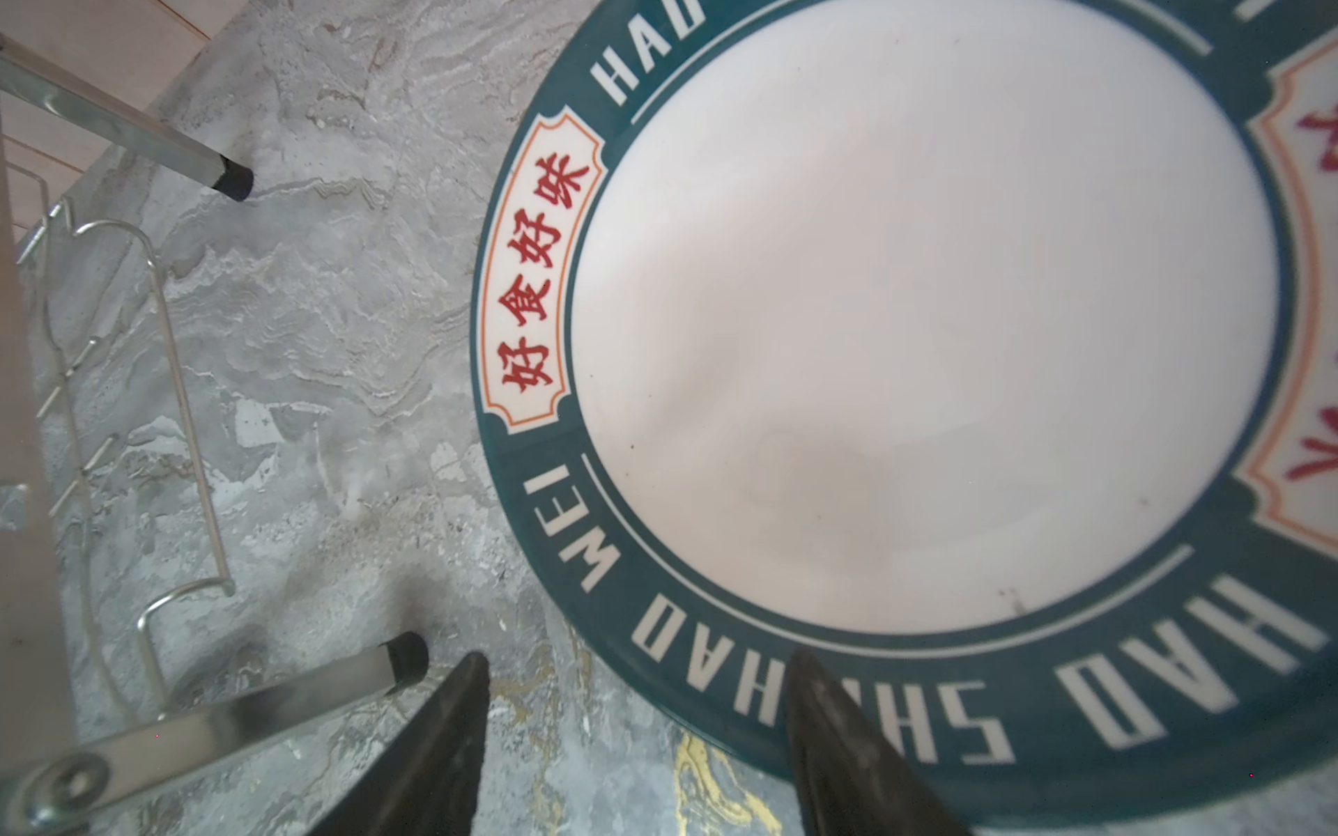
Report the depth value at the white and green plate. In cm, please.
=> 10.9 cm.
